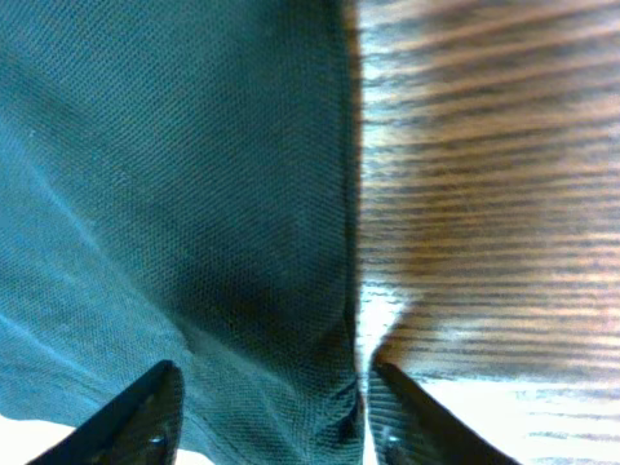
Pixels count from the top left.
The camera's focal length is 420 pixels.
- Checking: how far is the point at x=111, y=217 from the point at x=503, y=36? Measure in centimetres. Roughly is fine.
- 8 centimetres
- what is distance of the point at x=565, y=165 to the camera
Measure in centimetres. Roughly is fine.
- 7 centimetres
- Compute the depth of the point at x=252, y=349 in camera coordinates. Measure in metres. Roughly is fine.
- 0.09 metres
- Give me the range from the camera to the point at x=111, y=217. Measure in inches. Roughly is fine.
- 3 inches
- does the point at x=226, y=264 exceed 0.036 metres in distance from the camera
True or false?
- True
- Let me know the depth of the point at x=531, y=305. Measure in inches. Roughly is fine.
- 3 inches
